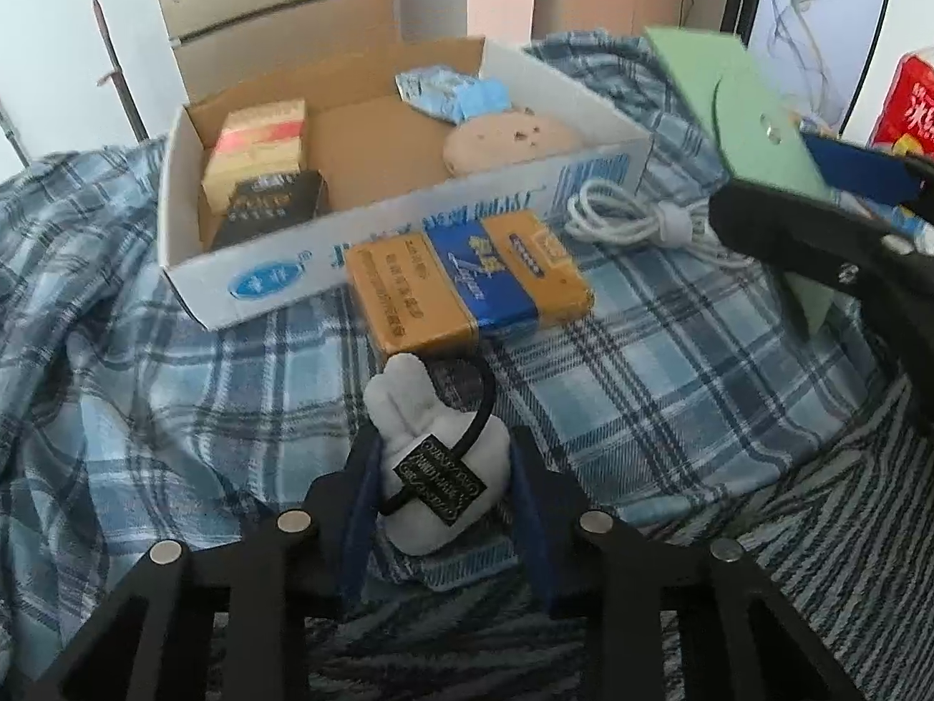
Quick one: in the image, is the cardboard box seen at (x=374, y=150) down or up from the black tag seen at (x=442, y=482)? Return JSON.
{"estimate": "up"}

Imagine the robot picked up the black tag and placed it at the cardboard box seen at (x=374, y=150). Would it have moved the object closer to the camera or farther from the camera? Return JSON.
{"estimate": "farther"}

